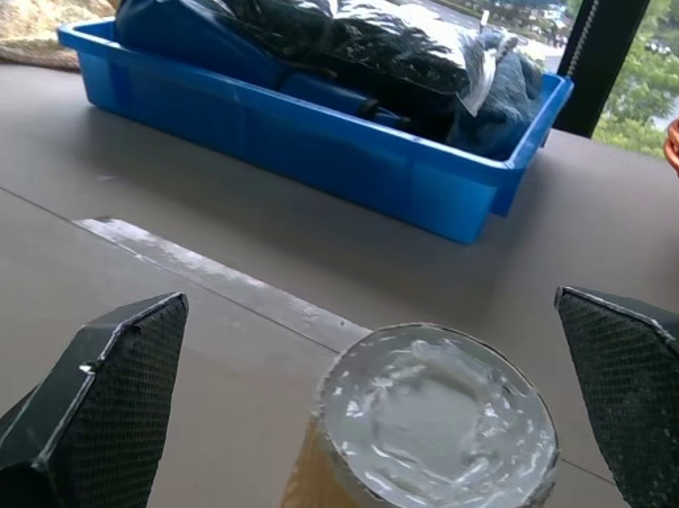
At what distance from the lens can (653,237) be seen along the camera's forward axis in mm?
351

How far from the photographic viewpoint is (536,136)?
33.8 cm

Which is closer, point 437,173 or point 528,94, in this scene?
point 437,173

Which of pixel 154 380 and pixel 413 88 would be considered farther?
pixel 413 88

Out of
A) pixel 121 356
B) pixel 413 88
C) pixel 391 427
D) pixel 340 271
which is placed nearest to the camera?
pixel 121 356

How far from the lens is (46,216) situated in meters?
0.274

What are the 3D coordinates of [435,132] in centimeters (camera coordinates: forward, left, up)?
(34.8, -6.4, 8.1)

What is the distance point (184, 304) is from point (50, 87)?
1.430 feet

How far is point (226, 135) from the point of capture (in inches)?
13.99

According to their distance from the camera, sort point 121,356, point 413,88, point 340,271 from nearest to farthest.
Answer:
point 121,356 < point 340,271 < point 413,88

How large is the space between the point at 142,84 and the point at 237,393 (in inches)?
10.54

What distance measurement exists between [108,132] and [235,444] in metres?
0.284

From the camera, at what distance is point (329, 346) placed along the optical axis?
22.7cm

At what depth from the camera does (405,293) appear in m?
0.266

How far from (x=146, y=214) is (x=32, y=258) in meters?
0.065

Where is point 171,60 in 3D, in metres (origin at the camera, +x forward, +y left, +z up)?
(0.348, 0.115, 0.132)

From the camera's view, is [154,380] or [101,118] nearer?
[154,380]

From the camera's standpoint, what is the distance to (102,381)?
67 mm

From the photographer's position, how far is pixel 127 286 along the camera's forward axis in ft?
0.786

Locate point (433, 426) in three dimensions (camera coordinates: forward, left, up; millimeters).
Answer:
(102, -18, -34)

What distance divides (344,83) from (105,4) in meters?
0.301

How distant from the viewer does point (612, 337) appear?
0.085 m

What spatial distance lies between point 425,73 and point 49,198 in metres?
0.240
